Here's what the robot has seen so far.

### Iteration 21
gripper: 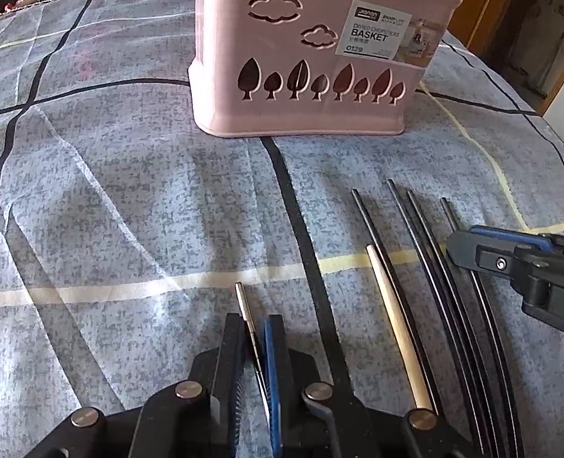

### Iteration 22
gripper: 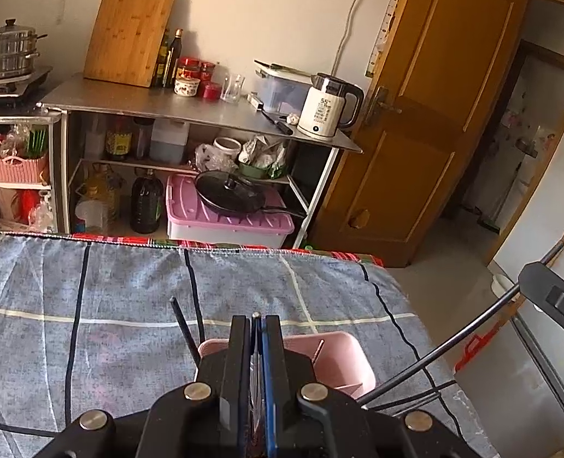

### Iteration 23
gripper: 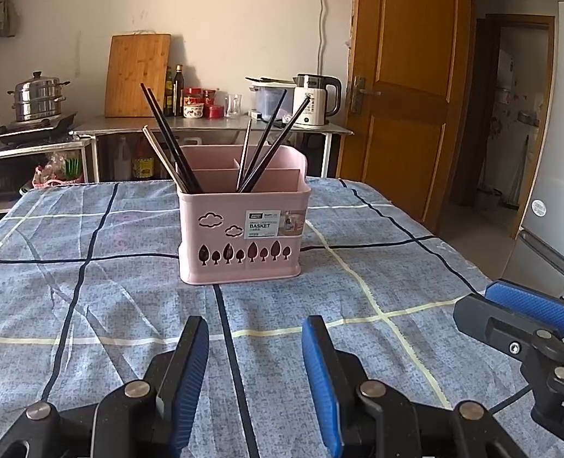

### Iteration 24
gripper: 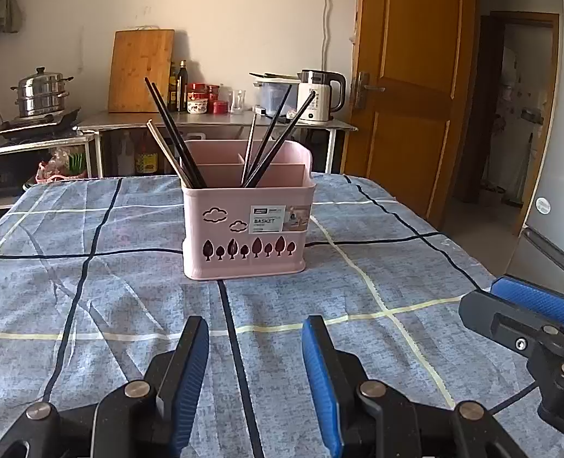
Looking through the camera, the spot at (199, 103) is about 153.1 cm away.
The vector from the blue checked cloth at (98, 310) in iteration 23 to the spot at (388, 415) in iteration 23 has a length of 32.3 cm.
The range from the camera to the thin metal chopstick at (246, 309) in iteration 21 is 13.0 cm.
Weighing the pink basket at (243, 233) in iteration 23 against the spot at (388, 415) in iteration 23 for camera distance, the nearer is the spot at (388, 415) in iteration 23.
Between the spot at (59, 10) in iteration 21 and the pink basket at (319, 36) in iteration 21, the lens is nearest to the pink basket at (319, 36) in iteration 21.
